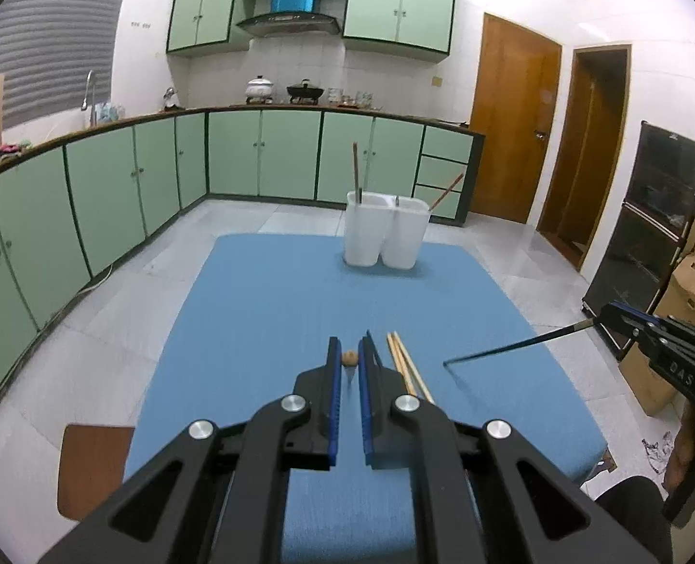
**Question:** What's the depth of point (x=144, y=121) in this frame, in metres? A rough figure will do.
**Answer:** 1.22 metres

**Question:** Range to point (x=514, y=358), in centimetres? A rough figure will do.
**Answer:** 39 centimetres

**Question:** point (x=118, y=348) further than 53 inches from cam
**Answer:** No

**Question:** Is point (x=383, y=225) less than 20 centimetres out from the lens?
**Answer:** No

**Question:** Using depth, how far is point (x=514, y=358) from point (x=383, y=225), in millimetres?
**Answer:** 319 millimetres

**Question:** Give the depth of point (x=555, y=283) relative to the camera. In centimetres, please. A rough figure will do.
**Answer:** 170 centimetres

